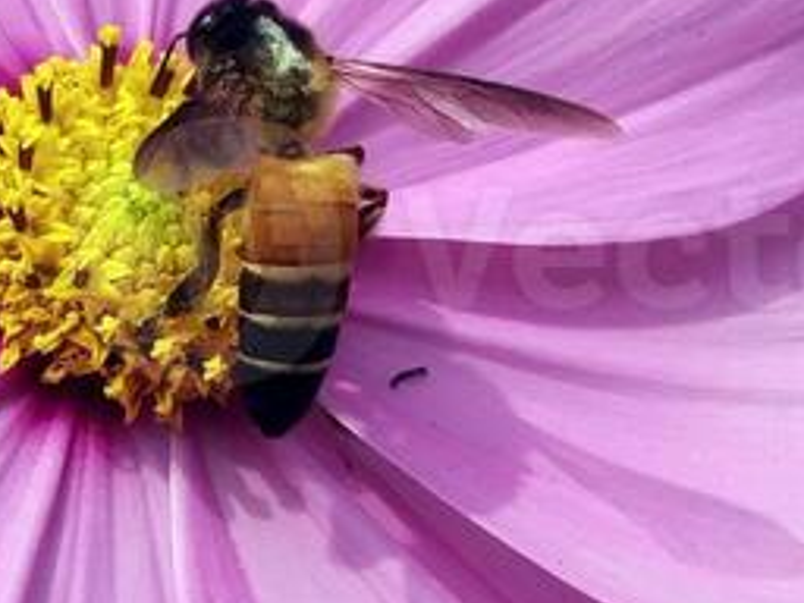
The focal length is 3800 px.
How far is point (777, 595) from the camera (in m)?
0.128
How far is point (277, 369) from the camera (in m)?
0.140
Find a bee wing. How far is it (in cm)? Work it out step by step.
Position in the image: (469, 105)
Edge pixels: (334, 73), (617, 133)
Size in pixels = sqrt((617 - 334)**2 + (133 - 73)**2) = 289 px
Physical size ~ 1.1 cm
Depth = focal length * physical size / size in pixels = 3800 * 1.1 / 289 = 14.5 cm
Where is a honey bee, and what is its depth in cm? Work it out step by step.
Position in the image: (299, 177)
Edge pixels: (237, 391), (356, 64)
Size in pixels = sqrt((356 - 237)**2 + (391 - 64)**2) = 348 px
Physical size ~ 1.3 cm
Depth = focal length * physical size / size in pixels = 3800 * 1.3 / 348 = 14.2 cm
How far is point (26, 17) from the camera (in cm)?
14.8
